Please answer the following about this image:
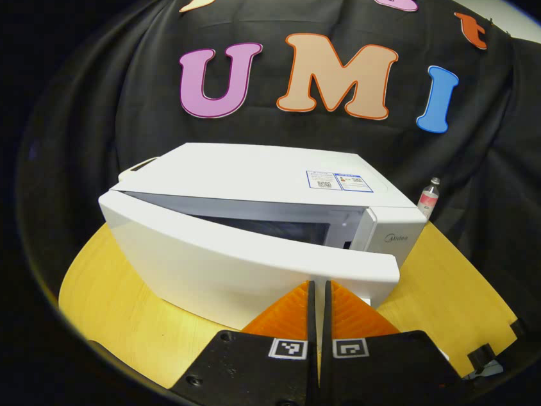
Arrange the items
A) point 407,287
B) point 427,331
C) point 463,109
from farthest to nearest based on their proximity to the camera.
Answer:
point 463,109
point 407,287
point 427,331

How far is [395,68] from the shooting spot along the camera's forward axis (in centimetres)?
41.0

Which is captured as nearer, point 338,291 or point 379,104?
point 338,291

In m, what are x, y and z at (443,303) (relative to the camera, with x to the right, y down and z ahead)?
(0.336, 0.248, 0.259)

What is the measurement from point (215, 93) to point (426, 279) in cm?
83.9

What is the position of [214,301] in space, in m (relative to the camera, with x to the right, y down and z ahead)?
(-0.067, 0.117, 0.192)

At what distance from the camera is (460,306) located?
0.763ft

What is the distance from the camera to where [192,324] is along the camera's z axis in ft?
0.927

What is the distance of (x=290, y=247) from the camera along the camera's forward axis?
14.6 cm

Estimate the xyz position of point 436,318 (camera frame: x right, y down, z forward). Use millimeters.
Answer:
(294, 264, 232)

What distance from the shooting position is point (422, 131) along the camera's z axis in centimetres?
49.7

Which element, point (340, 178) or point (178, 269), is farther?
point (340, 178)

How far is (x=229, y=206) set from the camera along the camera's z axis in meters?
0.214

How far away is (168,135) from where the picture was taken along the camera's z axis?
2.145 ft

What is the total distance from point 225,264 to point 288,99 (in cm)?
55.9

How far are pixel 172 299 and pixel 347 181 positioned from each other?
1.013 feet

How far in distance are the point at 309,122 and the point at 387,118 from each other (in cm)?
24.6

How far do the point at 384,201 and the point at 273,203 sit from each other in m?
0.130

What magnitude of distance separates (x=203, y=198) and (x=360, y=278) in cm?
17.2

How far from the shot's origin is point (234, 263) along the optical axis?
14.5 cm

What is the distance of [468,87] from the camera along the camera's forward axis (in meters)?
0.350

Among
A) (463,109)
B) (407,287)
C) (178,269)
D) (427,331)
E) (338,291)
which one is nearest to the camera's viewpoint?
(338,291)
